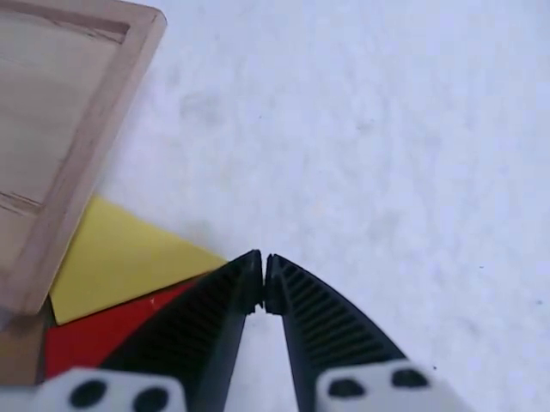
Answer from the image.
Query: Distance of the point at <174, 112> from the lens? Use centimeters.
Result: 16.6 cm
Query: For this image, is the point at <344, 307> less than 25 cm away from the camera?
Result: Yes
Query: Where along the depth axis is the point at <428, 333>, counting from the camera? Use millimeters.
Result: 153 mm
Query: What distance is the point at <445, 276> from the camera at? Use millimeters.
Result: 158 mm
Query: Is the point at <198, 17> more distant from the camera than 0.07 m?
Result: Yes
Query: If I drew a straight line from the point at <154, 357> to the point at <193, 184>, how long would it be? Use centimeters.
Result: 8.8 cm
